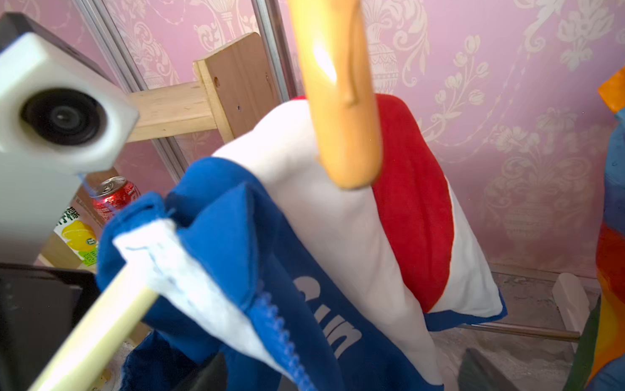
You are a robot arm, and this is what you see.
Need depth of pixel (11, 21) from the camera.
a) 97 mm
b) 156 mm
a)
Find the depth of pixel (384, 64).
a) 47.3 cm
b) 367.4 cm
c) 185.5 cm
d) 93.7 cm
a)
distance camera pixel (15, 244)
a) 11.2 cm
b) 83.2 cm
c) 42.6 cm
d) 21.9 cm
a)
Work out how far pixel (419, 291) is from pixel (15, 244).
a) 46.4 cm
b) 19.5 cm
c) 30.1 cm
b)
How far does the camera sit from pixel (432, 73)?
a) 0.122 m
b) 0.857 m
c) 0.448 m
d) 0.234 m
c)
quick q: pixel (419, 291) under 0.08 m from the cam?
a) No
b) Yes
a)
